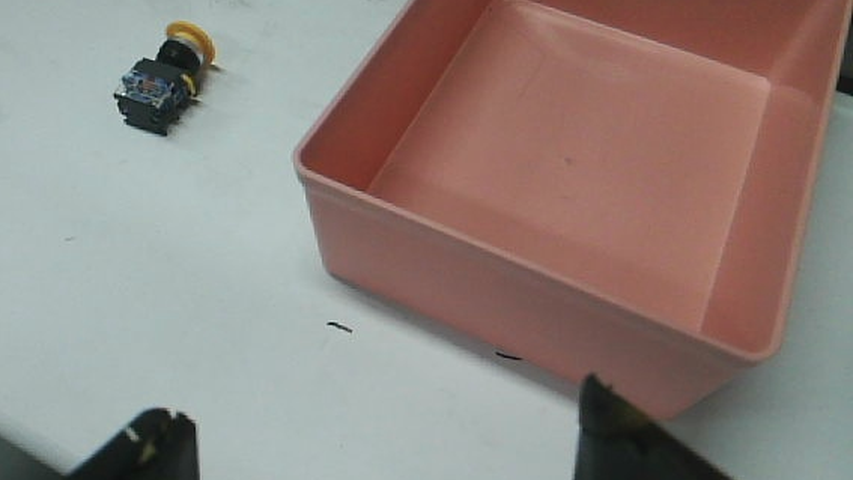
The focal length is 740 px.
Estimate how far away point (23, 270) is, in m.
0.449
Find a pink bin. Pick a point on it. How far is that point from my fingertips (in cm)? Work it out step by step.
Where the fingertips would meet: at (386, 456), depth ≈ 11.7 cm
Pink bin: at (563, 164), depth ≈ 49.8 cm
Ahead = object depth − fingertip depth = 49.8 − 11.7 = 38.1 cm
Right of the fingertips ≈ 12.9 cm
Down from the fingertips ≈ -9.1 cm
Straight-line distance = √(ahead² + right² + down²) = √(38.1² + 12.9² + (-9.1)²) = 41.2 cm
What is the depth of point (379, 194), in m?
0.481
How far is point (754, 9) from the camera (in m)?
0.515
